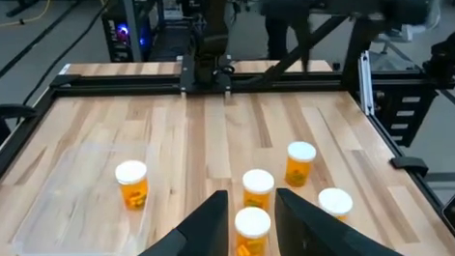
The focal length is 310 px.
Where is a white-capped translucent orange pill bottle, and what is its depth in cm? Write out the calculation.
Position in the image: (130, 171)
Endpoints: (129, 160), (134, 208)
Size in pixels = √((134 - 129)² + (208 - 160)²) = 48 px
Actual size ≈ 7.6 cm
Distance = focal length · actual size / size in pixels = 310 · 7.6 / 48 = 49.1 cm
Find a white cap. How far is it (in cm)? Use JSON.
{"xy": [253, 221], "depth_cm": 39.6}
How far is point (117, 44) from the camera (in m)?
2.728
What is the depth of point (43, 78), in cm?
264.3
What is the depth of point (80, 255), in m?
0.426
